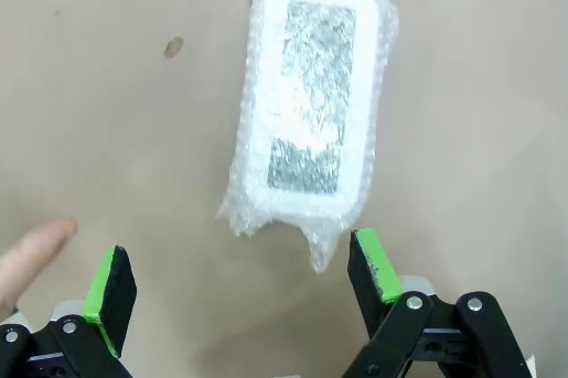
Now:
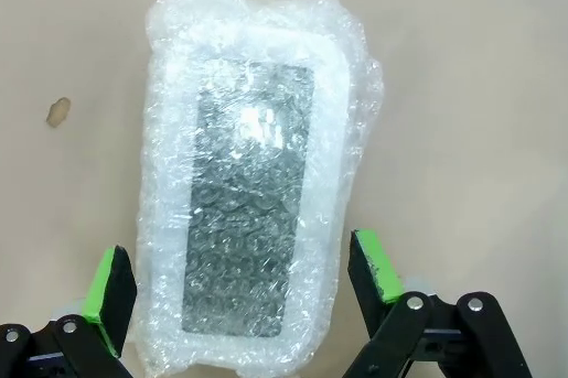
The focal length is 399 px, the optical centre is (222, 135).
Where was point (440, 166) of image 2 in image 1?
[447, 99]
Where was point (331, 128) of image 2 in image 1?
[367, 47]
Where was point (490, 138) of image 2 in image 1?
[485, 81]
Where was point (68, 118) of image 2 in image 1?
[181, 52]
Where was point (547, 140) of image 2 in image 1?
[534, 89]
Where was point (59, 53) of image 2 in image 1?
[175, 7]
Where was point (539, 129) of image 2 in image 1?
[527, 79]
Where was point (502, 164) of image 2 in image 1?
[497, 103]
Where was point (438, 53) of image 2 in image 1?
[442, 17]
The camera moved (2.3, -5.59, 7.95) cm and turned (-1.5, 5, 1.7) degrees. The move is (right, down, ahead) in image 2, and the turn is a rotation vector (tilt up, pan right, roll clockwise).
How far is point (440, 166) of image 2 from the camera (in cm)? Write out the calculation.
In image 1: (447, 99)
Lens distortion: too large to triangulate
Depth by eye ≈ 19.6 cm
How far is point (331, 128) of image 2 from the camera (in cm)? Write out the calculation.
In image 1: (367, 47)
Lens distortion: too large to triangulate
Depth by eye ≈ 14.2 cm
